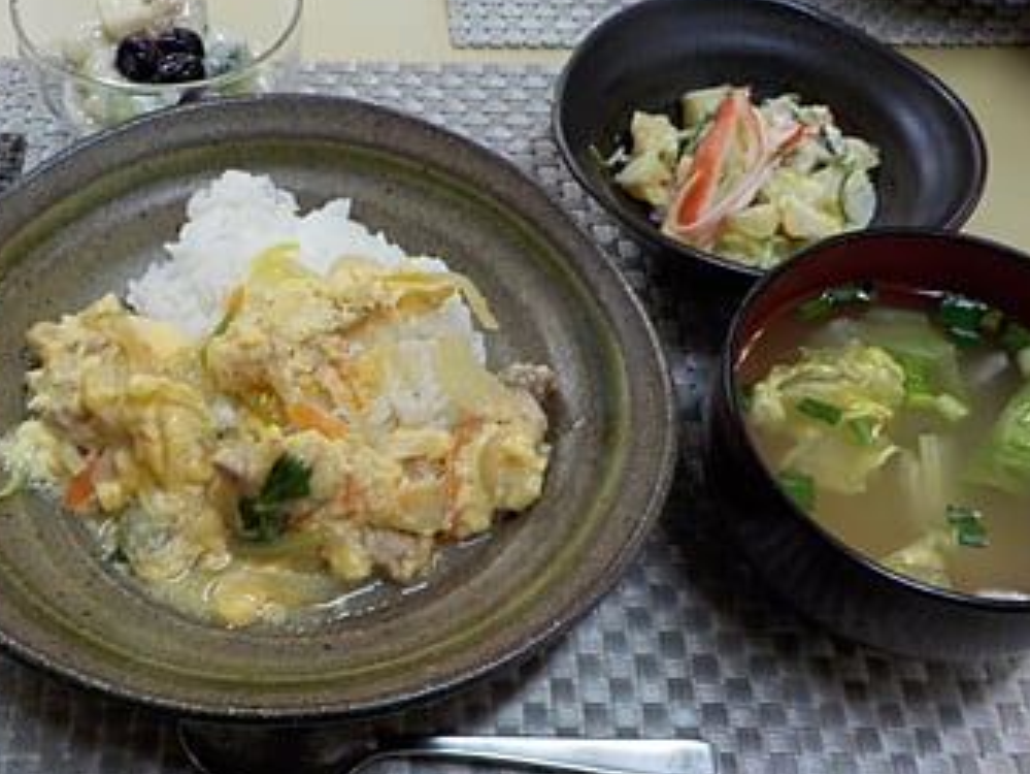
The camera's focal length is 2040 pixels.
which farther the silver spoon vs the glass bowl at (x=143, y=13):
The glass bowl.
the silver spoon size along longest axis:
5.2 inches.
